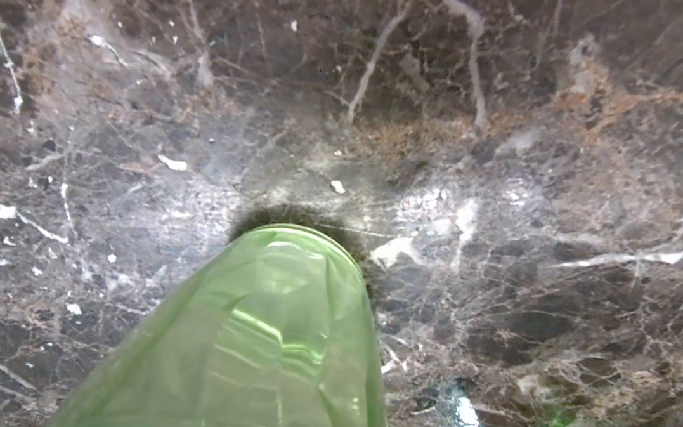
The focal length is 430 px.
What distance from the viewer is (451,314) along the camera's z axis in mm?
165

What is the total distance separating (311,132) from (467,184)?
5.5cm

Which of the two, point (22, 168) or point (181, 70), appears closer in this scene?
point (181, 70)

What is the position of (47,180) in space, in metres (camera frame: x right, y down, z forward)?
(-0.106, -0.011, 0.162)

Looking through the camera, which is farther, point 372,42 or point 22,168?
point 22,168

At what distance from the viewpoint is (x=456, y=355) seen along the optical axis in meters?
0.174

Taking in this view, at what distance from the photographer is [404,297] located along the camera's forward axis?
6.48 inches

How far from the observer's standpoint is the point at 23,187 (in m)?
0.164

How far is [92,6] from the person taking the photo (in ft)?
0.442

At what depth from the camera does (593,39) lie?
12.0 centimetres

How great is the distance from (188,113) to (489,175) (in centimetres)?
10.2

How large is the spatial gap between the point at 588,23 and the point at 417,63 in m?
0.049

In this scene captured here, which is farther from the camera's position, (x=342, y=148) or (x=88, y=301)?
(x=88, y=301)

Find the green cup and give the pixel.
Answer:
(222,401)

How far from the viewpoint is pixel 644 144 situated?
0.425 feet

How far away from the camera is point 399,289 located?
16.4cm

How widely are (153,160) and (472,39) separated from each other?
4.42 inches

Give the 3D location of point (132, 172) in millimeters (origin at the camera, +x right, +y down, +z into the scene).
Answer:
(-73, -13, 156)
